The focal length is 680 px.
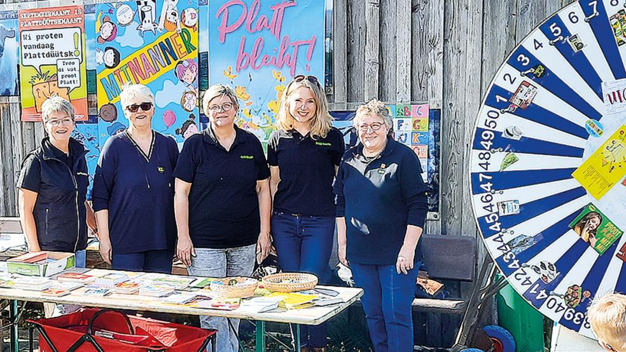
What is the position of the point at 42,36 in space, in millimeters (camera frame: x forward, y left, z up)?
(5281, 2116, 1092)

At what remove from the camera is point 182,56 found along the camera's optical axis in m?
4.89

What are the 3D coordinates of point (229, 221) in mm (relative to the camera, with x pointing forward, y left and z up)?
(3553, 440, -239)

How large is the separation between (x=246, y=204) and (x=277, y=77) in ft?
4.50

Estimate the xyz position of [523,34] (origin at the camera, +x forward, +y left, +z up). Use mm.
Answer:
(4215, -1312, 883)

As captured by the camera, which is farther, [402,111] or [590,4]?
[402,111]

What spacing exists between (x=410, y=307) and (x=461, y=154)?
1354 millimetres

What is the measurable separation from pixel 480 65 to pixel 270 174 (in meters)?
1.59

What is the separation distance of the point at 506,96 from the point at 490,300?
1877mm

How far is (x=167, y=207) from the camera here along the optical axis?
3.62m

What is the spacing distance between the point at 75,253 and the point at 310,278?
1467 millimetres

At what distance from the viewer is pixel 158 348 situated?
2.93 metres

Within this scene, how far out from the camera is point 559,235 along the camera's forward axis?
2869 mm

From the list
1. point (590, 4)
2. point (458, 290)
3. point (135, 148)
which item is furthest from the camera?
point (458, 290)

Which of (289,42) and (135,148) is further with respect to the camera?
(289,42)

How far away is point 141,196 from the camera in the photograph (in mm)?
3547

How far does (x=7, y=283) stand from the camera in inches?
126

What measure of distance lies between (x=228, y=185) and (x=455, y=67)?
5.79 ft

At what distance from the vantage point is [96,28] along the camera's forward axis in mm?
5113

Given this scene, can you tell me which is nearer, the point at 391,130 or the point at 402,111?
the point at 391,130

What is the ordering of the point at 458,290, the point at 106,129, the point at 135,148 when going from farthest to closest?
the point at 106,129 > the point at 458,290 > the point at 135,148

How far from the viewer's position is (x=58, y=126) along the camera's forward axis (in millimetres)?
3553

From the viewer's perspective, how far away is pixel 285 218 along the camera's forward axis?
3707mm
